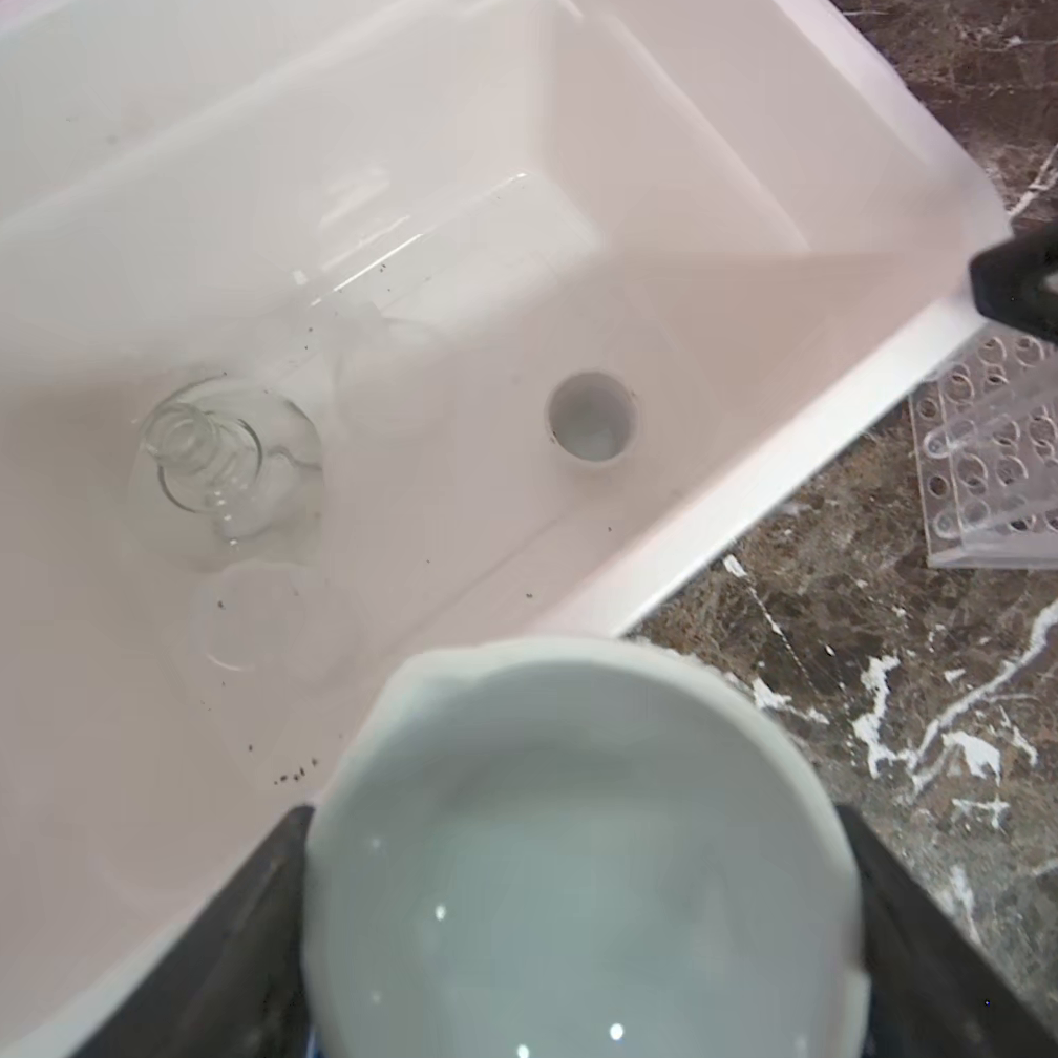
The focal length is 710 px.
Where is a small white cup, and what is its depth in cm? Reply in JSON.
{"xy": [592, 414], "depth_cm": 35.7}
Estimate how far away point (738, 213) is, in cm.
27.5
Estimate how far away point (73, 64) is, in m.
0.218
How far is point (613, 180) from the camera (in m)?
0.337
